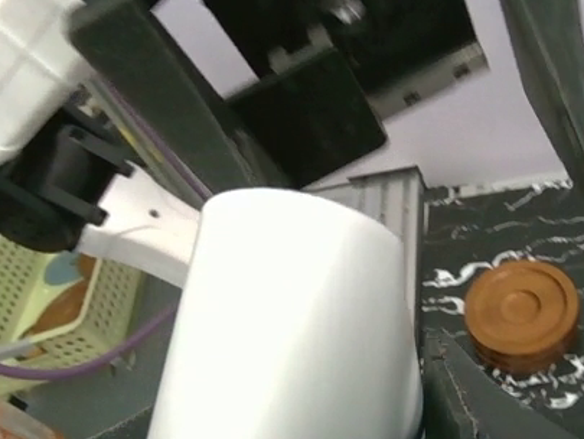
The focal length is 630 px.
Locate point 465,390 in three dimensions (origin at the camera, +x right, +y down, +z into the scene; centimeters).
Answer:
(2.8, 2.8, 9.8)

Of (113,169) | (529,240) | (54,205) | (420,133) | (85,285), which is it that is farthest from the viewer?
(85,285)

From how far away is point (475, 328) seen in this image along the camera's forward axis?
0.58 m

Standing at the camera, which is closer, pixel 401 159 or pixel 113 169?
pixel 113 169

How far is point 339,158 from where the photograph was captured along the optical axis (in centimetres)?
23.1

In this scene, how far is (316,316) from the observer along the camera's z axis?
0.287ft

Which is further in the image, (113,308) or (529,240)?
(113,308)

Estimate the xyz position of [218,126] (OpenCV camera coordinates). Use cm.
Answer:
(-2.0, -2.6, 18.7)

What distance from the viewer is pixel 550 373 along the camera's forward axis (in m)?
0.55

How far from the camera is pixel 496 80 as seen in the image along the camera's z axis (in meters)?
0.69

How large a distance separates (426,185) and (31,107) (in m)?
0.54

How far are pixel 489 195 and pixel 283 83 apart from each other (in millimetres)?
578

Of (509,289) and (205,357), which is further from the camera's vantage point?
(509,289)

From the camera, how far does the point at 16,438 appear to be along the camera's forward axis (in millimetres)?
643

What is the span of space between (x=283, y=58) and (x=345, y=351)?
138mm

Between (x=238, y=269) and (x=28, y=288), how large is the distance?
3.142 feet

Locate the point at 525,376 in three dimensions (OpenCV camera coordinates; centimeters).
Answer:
(22.2, 14.8, 56.2)

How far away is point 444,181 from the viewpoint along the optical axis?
81.1 cm

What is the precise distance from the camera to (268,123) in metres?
0.22

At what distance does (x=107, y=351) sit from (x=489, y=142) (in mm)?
508

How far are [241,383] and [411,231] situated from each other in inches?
26.77

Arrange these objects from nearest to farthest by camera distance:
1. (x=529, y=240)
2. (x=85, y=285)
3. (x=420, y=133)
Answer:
(x=529, y=240), (x=420, y=133), (x=85, y=285)

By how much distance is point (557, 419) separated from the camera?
523 millimetres
